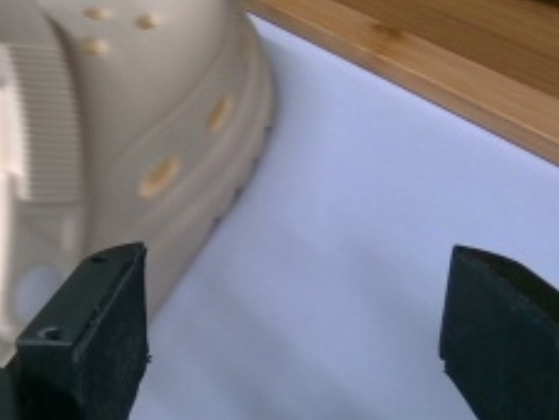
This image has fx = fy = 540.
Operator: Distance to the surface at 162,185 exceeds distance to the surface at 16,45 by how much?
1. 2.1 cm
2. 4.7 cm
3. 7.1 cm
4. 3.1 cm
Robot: 2
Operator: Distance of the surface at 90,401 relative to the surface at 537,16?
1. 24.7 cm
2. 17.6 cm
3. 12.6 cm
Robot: 1
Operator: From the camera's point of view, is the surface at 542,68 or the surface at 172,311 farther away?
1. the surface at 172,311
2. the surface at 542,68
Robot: 2
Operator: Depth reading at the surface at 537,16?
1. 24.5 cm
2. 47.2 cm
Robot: 1
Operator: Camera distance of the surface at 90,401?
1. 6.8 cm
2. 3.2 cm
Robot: 1
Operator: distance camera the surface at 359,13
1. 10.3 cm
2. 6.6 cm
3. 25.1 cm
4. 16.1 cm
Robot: 3
